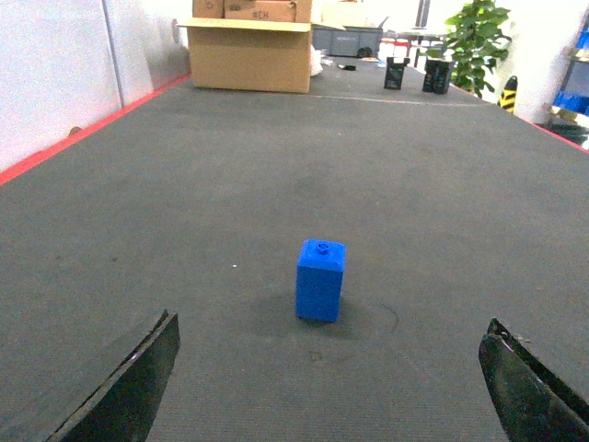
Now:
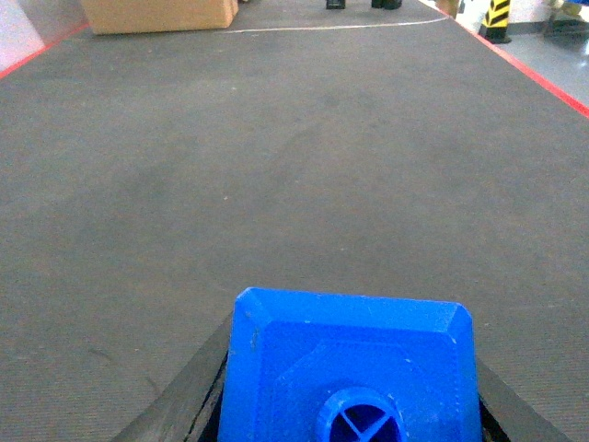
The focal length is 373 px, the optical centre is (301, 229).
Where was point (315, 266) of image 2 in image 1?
[474, 249]
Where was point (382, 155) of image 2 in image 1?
[486, 187]
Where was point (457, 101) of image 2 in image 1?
[528, 159]
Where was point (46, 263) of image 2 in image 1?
[256, 230]
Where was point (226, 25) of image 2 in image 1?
[307, 90]
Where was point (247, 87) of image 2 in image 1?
[349, 134]
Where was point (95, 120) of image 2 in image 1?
[233, 144]
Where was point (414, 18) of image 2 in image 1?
[462, 102]
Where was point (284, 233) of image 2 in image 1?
[438, 228]
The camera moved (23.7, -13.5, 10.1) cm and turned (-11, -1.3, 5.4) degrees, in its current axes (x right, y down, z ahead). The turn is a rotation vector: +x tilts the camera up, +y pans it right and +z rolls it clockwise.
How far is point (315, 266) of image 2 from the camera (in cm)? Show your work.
Same point in image 1: (474, 249)
Lens distortion: small
Without the rotation = (474, 249) rotated by (11, 1.3, -5.4) degrees = (484, 160)
Parallax in x = 484 - 315 = 169 px
Pixels from centre = 484 - 301 = 183 px
Depth = (focal length · move right - pixels from centre · move ahead) / parallax = (373 · 23.7 - 183 · 10.1) / 169 = (8840.1 - 1848.3) / 169 = 6991.8 / 169 = 41.4 cm
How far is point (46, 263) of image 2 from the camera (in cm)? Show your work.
Same point in image 1: (256, 230)
Lens distortion: small
Without the rotation = (256, 230) rotated by (11, 1.3, -5.4) degrees = (261, 162)
Parallax in x = 261 - 46 = 215 px
Pixels from centre = 261 - 301 = -40 px
Depth = (focal length · move right - pixels from centre · move ahead) / parallax = (373 · 23.7 - (-40) · 10.1) / 215 = (8840.1 - (-404)) / 215 = 9244.1 / 215 = 43.0 cm
